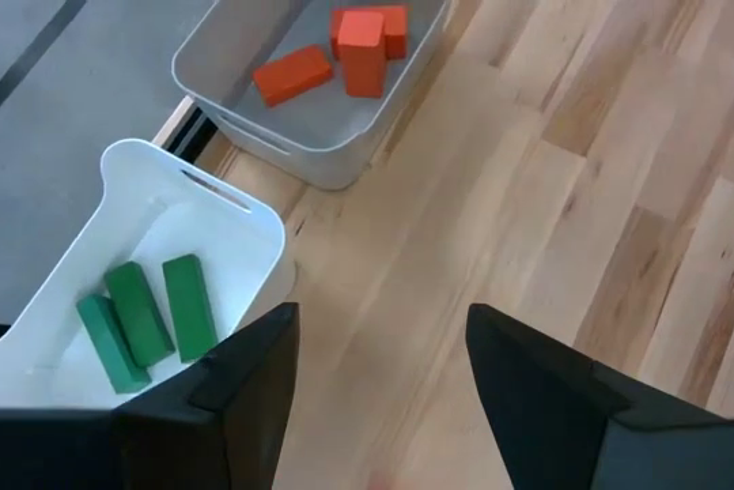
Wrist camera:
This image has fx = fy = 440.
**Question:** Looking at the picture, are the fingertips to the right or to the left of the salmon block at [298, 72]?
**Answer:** Right.

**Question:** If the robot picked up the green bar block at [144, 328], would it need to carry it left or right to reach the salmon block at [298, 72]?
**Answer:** Right.

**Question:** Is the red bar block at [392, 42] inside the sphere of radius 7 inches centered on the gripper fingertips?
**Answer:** No.

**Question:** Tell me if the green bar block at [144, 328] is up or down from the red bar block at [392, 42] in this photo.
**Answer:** Down.

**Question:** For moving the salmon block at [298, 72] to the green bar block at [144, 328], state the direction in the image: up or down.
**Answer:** Down.

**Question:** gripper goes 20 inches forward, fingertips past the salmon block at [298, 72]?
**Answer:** Yes.

